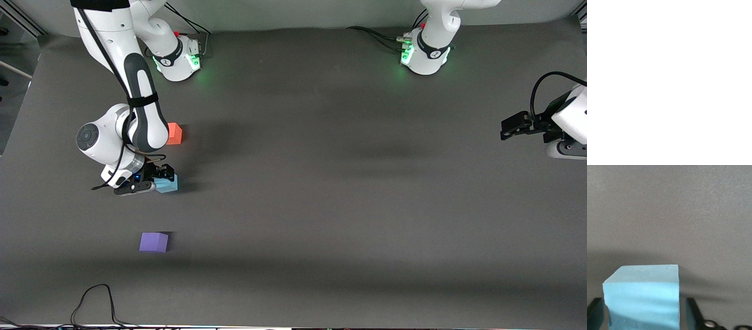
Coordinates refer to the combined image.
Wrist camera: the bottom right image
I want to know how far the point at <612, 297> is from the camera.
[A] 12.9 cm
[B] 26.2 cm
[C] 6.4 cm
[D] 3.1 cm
A
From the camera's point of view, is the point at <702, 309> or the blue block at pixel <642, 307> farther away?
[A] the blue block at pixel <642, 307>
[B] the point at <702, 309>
B
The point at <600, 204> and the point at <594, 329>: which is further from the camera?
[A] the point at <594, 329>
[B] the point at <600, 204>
B
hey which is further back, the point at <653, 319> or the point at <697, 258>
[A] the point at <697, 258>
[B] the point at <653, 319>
A
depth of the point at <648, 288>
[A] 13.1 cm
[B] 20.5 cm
A
